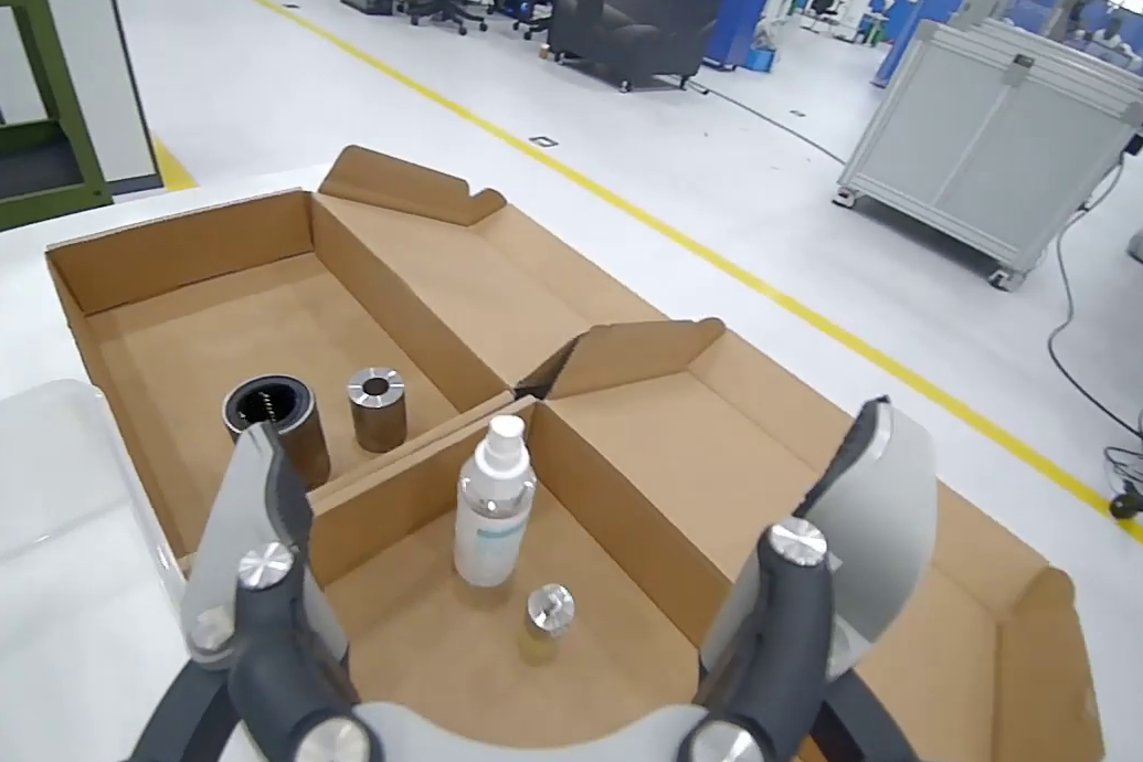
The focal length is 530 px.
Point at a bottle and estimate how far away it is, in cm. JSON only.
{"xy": [496, 478], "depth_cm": 25.7}
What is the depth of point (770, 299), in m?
1.842
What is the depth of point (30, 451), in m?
0.278
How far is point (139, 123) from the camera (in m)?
1.654
